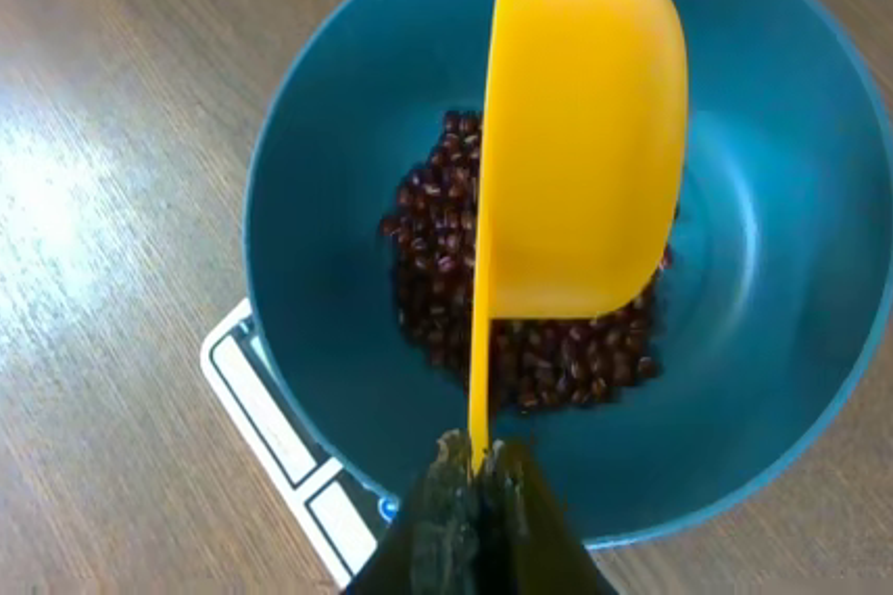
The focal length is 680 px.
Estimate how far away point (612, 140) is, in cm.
10.6
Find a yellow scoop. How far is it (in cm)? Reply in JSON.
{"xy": [587, 59], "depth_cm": 10.5}
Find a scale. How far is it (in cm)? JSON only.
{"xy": [341, 512], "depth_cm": 25.5}
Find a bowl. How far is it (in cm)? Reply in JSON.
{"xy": [777, 284], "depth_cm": 20.0}
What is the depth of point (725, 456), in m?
0.167
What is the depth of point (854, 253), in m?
0.168
